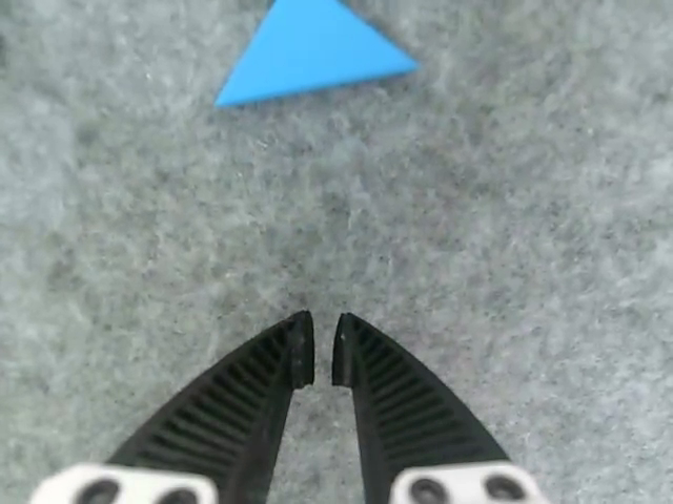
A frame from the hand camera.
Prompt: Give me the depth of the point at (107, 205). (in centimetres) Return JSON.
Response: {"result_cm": 11.4}

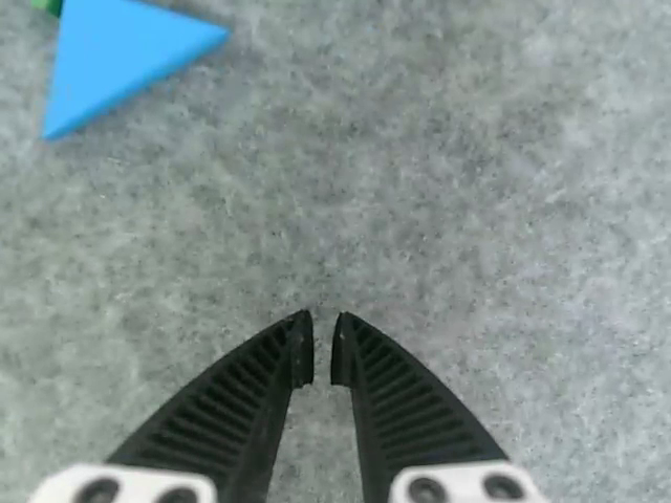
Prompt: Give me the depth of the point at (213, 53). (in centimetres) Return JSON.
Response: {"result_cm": 11.4}

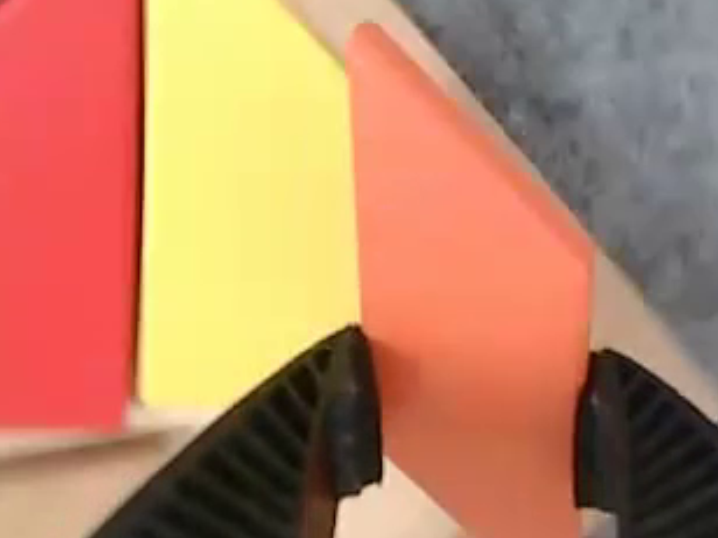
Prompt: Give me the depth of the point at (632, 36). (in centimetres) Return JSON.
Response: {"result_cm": 14.9}

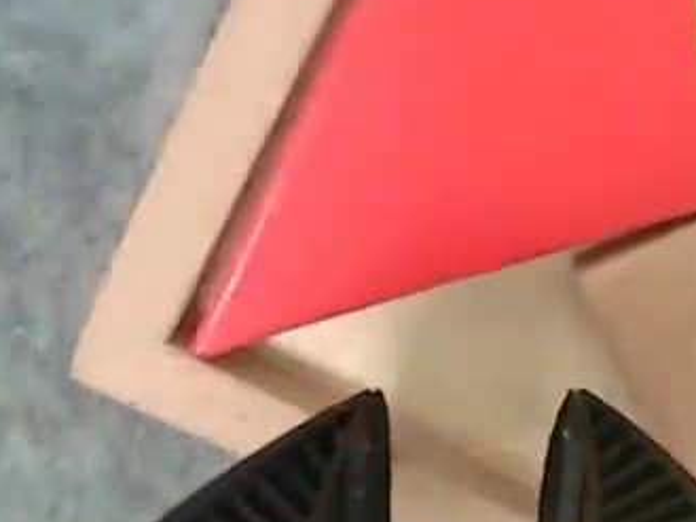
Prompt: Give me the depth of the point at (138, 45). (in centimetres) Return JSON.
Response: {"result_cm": 11.8}

